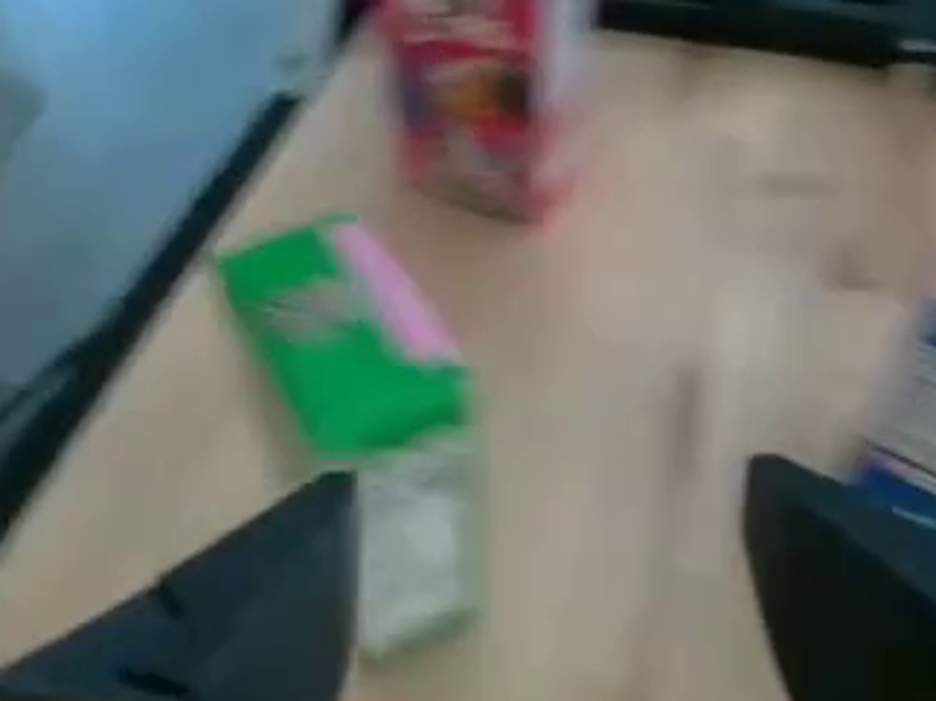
left/right distance from the fingertips to the green cereal box at (344, 330)
Tell me briefly.
4.0 centimeters to the left.
Is the green cereal box at (344, 330) beyond where the jaws end up after a 7 centimeters advance along their pointing direction? Write 1 for yes and 0 for no.
1
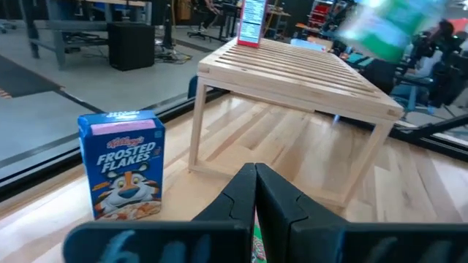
left/right distance from the fingertips to the box at (121, 135)
Tell me briefly.
11.4 centimeters to the left.
Is the box at (121, 135) beyond where the jaws end up after a 20 centimeters advance along their pointing direction? Write 1 for yes and 0 for no.
0
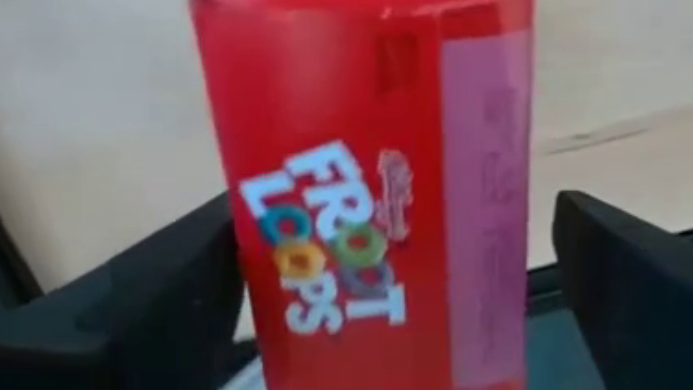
left/right distance from the fingertips to the red box at (363, 17)
Tell me briefly.
0.9 centimeters to the left.
